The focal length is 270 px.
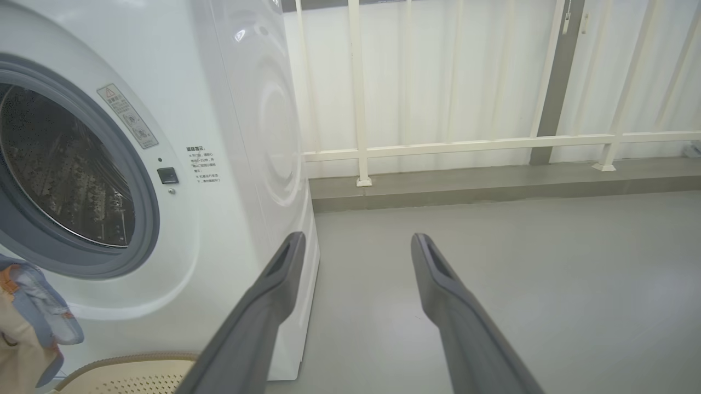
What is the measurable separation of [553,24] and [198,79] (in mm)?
1276

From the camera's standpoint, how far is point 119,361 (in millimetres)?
480

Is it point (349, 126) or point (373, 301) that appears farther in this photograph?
point (349, 126)

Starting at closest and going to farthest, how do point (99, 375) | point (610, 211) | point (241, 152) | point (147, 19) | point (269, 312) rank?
1. point (269, 312)
2. point (147, 19)
3. point (241, 152)
4. point (99, 375)
5. point (610, 211)

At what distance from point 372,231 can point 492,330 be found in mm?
992

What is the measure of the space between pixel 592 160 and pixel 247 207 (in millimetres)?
1673

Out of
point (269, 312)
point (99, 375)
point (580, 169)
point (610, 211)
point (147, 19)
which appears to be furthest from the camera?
point (580, 169)

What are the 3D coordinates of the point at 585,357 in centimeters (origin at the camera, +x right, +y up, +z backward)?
(49.6, -29.1, -54.1)

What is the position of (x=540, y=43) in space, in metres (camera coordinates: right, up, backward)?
(0.770, 0.703, -1.040)

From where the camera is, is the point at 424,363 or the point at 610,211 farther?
the point at 610,211

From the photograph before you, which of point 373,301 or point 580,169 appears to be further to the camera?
point 580,169

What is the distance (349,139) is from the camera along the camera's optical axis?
1.270 meters

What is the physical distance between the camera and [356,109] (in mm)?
1123

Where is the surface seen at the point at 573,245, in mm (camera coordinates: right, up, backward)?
(739, -90, -865)

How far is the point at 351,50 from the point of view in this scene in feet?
3.377

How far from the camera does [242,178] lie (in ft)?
1.164

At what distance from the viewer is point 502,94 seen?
3.564 ft

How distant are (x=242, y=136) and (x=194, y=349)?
1.331ft

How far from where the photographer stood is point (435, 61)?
1105 mm

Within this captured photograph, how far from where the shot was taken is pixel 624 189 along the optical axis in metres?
1.125

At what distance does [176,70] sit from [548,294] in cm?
90.3

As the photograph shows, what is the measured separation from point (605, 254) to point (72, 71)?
1267 mm

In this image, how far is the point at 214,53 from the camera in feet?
0.970
